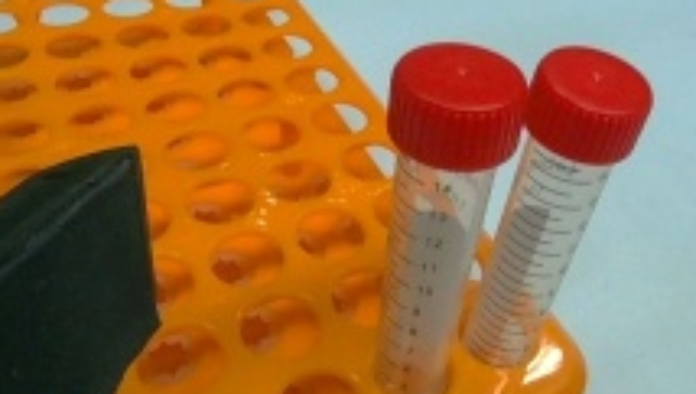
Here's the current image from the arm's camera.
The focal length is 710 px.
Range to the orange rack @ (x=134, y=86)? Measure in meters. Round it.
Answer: 0.23 m.
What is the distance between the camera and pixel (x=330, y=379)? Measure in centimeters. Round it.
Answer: 16 cm.
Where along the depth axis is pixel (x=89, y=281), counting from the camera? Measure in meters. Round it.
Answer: 0.08 m.
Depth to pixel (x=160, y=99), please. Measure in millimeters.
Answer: 229 mm.
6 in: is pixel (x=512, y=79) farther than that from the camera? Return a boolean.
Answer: False
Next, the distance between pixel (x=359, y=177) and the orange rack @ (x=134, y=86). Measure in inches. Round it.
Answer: 3 in.
